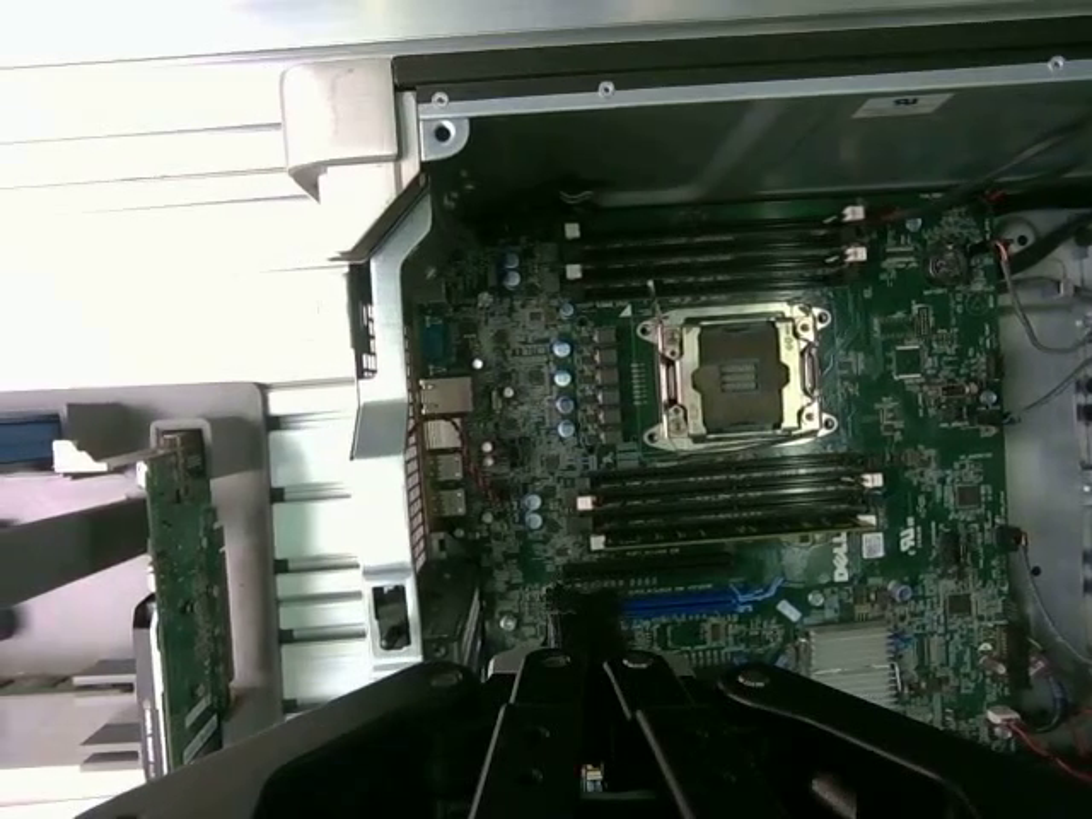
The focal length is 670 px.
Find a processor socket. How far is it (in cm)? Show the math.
Position in the image: (737, 365)
Edge pixels: (659, 382), (817, 371)
Size in the image = √((817 - 659)² + (382 - 371)²) = 158 px
True size ≈ 8.3 cm
Depth = focal length · true size / size in the image = 670 · 8.3 / 158 = 35.2 cm
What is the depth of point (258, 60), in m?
0.359
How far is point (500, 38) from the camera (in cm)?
35.6
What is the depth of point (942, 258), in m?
0.349
